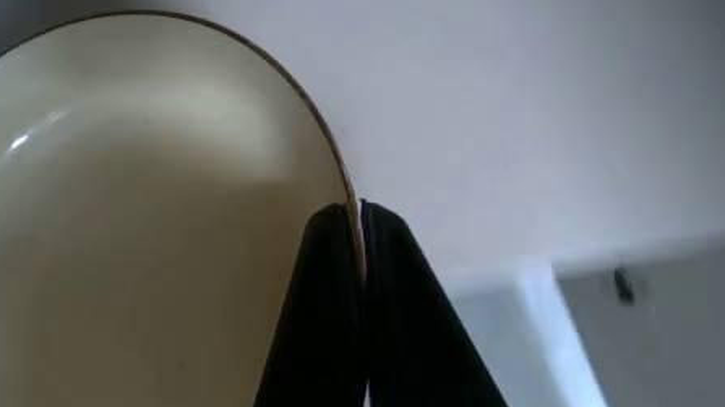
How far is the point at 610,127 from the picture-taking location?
20.9 centimetres

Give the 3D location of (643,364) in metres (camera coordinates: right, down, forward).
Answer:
(0.206, 0.119, 0.405)

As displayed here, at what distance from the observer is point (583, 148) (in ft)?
0.681

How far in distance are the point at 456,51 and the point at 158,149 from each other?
4.63 inches

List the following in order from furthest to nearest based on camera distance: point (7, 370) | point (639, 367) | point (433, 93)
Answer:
1. point (639, 367)
2. point (433, 93)
3. point (7, 370)

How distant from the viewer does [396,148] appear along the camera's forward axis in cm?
20.5

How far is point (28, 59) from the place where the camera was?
0.152 m

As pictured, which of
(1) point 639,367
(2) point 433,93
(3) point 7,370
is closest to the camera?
(3) point 7,370

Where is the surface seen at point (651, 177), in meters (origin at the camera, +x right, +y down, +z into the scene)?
(0.106, -0.009, 0.206)

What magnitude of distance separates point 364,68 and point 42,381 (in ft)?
0.507

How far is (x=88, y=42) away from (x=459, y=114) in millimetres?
130

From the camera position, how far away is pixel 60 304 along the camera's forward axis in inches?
6.13

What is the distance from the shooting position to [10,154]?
158mm

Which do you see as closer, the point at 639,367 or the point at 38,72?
the point at 38,72

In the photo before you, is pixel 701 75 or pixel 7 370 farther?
pixel 701 75

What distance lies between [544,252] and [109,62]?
0.161 meters

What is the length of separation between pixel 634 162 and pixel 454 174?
0.218 ft

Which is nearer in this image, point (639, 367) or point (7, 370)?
point (7, 370)

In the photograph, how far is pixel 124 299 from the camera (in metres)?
0.156

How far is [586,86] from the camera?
211mm

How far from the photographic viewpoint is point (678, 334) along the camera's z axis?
13.75 inches

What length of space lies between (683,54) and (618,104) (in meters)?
0.031

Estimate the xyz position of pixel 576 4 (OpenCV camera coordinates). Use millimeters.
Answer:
(81, -76, 215)
